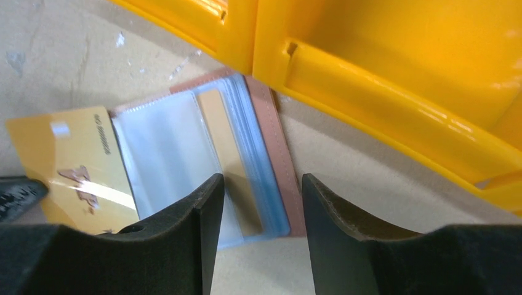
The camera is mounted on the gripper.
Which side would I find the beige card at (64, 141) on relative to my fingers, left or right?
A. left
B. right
A
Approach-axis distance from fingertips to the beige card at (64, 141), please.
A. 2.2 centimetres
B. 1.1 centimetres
A
